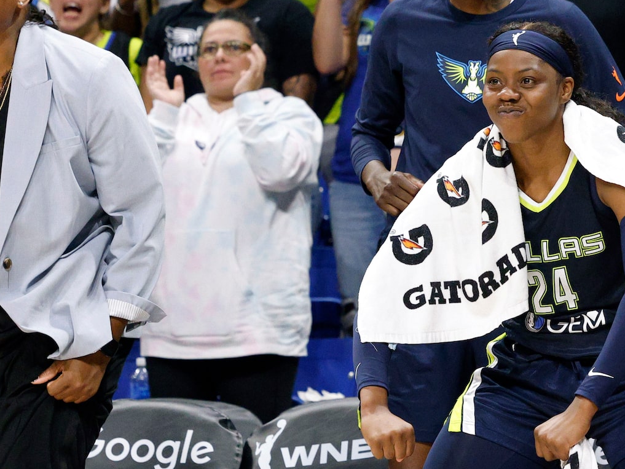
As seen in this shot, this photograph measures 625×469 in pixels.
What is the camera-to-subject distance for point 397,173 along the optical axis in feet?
36.3

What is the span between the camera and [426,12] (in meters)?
11.3

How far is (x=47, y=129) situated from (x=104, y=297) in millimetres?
463

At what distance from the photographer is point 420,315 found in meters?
10.3

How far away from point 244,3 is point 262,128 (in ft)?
5.92

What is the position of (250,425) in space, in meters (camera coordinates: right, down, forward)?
(-0.20, 0.63, 13.60)

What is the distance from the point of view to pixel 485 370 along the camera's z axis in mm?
10106

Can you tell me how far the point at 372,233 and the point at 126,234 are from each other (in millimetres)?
5695

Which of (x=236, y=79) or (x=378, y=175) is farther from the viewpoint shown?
(x=236, y=79)

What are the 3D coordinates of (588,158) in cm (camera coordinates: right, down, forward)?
(66, -18, 989)

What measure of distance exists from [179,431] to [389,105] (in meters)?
2.22

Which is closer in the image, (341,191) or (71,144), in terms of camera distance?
(71,144)

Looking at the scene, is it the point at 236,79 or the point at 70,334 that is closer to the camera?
the point at 70,334

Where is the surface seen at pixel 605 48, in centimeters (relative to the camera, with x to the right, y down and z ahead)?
(78, -50, 1097)

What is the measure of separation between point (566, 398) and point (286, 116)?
5688mm

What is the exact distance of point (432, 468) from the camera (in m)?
9.88

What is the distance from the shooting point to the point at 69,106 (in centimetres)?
1079

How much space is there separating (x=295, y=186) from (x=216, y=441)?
2.41 m

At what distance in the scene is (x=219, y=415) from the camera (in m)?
13.5

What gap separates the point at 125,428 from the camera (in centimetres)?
1357

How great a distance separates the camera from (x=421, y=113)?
37.1 ft
